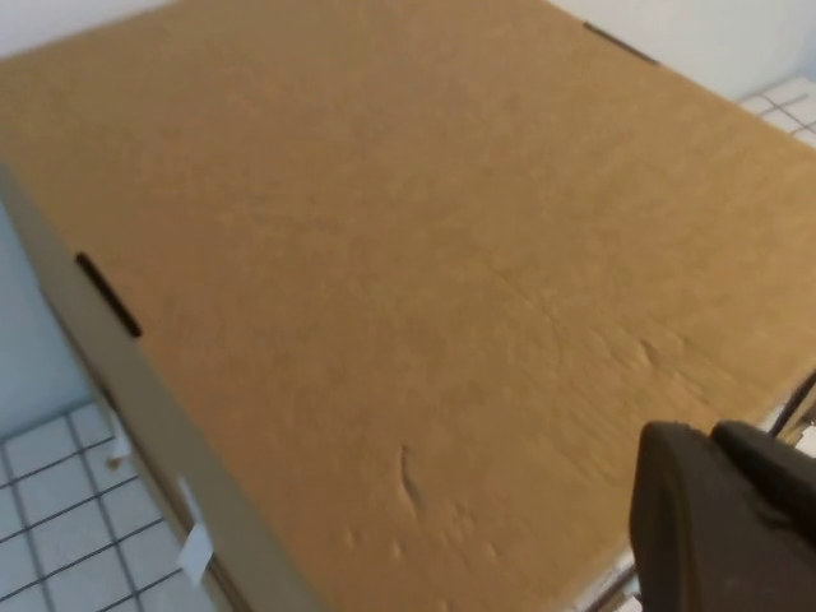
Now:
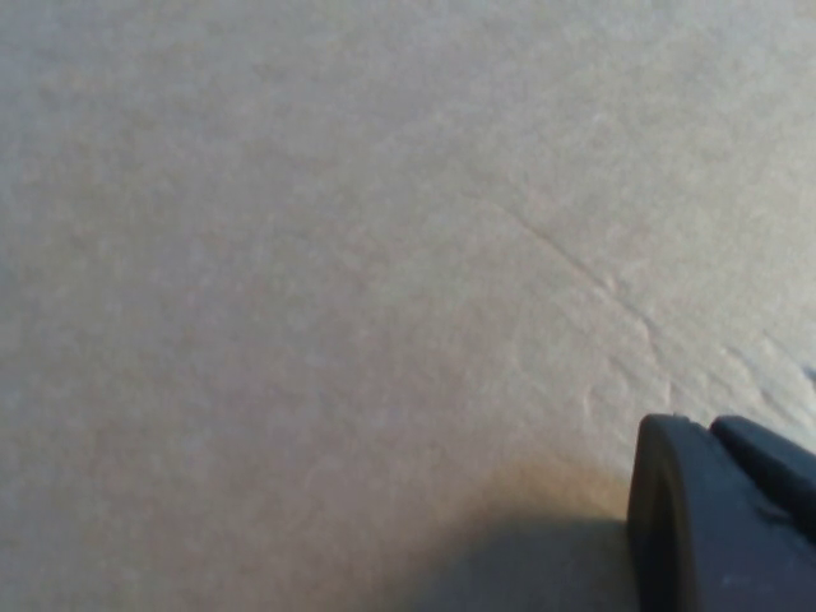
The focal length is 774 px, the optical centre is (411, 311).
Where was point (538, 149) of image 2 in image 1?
[528, 240]
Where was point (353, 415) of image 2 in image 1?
[416, 363]
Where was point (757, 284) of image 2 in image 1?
[639, 306]
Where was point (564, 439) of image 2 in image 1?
[518, 375]
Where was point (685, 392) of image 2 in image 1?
[586, 355]
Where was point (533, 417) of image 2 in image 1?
[504, 365]
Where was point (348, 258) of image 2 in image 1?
[420, 294]
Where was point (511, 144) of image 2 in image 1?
[513, 238]
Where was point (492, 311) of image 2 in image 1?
[491, 318]
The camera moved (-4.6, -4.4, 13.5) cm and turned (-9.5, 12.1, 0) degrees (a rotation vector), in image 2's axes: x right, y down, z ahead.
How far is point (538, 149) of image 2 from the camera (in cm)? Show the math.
Match in image 1: (528, 240)
Lens distortion: small
Without the rotation = (528, 240) rotated by (9.5, -12.1, 0) degrees = (364, 108)
Disparity in x = 364 - 538 = -174 px
Pixels from centre = 364 - 411 = -47 px
Depth = (focal length * move right - pixels from centre * move ahead) / disparity = (774 * (-4.6) - (-47) * 13.5) / (-174) = (-3560.4 - (-634.5)) / (-174) = -2925.9 / (-174) = 16.8 cm
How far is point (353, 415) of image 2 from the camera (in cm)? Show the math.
Match in image 1: (416, 363)
Lens distortion: small
Without the rotation = (416, 363) rotated by (9.5, -12.1, 0) degrees = (250, 234)
Disparity in y = 234 - 415 = -181 px
Pixels from centre = 234 - 311 = -77 px
Depth = (focal length * move down - pixels from centre * move ahead) / disparity = (774 * (-4.4) - (-77) * 13.5) / (-181) = (-3405.6 - (-1039.5)) / (-181) = -2366.1 / (-181) = 13.1 cm
